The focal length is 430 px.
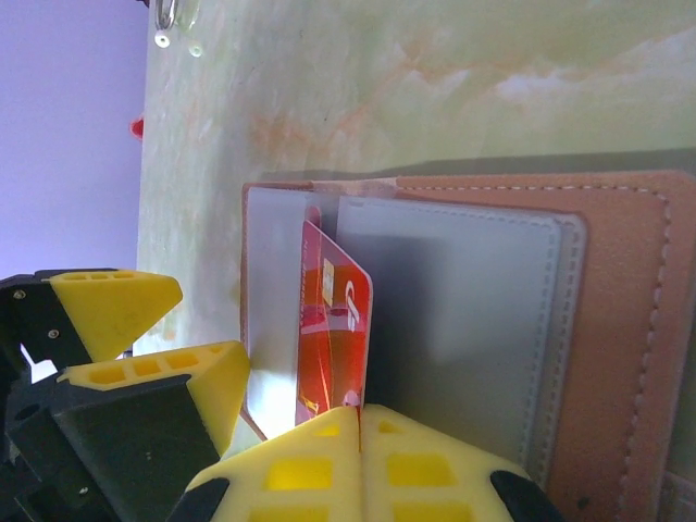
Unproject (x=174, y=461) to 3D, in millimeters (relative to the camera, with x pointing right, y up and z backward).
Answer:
(-58, -66, -138)

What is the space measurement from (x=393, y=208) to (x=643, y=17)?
56 mm

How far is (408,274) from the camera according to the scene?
0.096 m

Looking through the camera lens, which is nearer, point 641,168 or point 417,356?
point 641,168

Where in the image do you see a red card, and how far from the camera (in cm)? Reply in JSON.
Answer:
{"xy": [332, 326], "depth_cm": 10.9}

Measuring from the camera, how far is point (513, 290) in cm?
7.5

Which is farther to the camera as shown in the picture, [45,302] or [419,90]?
[45,302]

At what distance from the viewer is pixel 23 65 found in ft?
1.648

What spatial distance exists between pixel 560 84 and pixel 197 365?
133 mm

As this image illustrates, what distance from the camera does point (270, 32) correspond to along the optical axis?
0.606 ft

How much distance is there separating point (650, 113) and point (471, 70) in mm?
39

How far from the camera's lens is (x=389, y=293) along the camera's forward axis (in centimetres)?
10.2

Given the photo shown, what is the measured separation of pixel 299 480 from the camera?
72 mm

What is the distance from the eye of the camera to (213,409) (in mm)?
144

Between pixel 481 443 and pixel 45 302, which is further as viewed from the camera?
pixel 45 302

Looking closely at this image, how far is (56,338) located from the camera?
0.699ft

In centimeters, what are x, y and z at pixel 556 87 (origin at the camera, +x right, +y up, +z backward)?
(3.6, 3.1, -7.4)

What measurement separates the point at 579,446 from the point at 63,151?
25.28 inches
